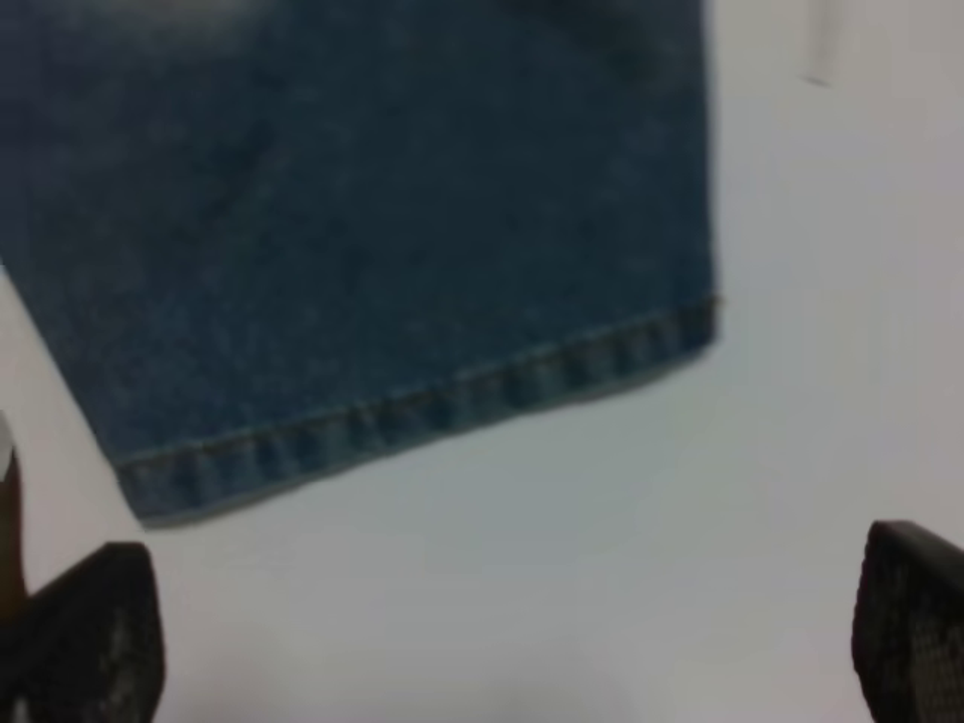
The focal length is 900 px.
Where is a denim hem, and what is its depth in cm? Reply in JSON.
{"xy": [183, 482], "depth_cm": 25.1}
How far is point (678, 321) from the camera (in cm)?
28.8
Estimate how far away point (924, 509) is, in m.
0.327
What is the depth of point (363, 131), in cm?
25.2
